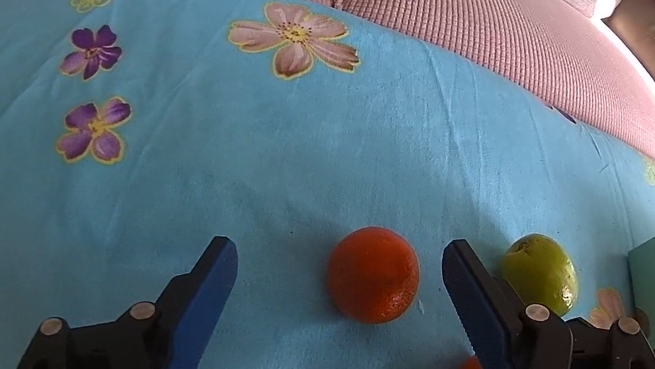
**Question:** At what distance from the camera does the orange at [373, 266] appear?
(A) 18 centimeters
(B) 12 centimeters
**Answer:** B

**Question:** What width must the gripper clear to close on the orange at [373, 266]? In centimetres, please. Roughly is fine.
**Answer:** 4 centimeters

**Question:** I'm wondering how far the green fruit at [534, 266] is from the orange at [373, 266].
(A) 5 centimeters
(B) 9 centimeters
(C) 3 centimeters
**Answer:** B

